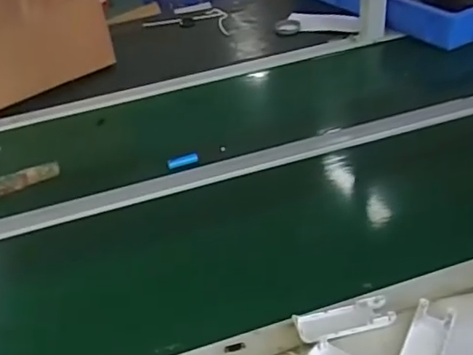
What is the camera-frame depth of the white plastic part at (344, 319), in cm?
62.0
